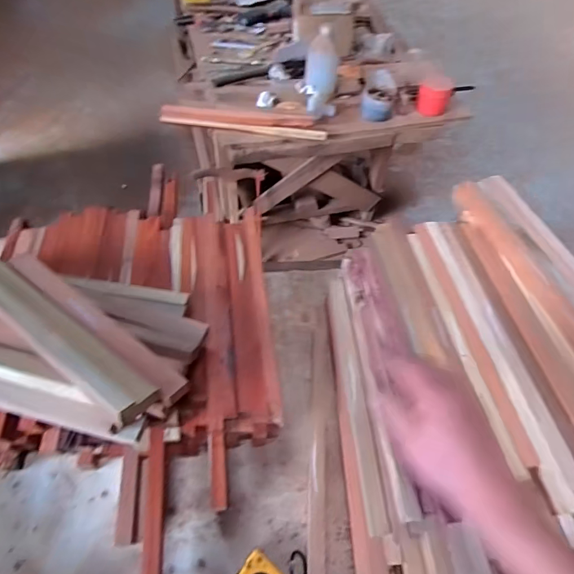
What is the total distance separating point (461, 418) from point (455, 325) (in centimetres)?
23.7

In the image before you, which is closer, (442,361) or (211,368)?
(442,361)

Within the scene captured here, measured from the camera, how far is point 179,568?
0.538 metres

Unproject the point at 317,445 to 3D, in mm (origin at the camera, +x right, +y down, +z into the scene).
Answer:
(45, 233, 607)

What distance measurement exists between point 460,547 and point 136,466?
415 millimetres

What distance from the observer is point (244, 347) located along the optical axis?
61.5 cm

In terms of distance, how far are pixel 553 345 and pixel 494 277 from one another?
0.404 feet

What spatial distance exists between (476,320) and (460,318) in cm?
2.1

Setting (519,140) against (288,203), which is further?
(519,140)

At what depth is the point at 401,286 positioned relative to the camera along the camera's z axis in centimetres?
58.8

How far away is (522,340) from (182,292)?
1.677 feet

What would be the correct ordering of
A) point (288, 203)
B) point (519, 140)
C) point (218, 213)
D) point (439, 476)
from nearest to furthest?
point (439, 476) → point (218, 213) → point (288, 203) → point (519, 140)

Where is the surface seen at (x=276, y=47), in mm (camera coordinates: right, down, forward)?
(-36, -840, 1372)

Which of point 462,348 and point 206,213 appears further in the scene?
point 206,213

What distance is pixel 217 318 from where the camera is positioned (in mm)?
646

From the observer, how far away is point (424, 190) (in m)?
2.126

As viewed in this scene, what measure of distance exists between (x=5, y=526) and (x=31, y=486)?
51 millimetres

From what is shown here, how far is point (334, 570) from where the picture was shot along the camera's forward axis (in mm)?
544

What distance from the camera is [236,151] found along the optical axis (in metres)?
1.094

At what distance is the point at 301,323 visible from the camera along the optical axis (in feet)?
2.471

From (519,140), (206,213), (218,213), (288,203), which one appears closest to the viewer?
(206,213)

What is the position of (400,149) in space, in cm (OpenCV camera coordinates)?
(60.1, -73.4, 208.3)

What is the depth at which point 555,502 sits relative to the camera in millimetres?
447
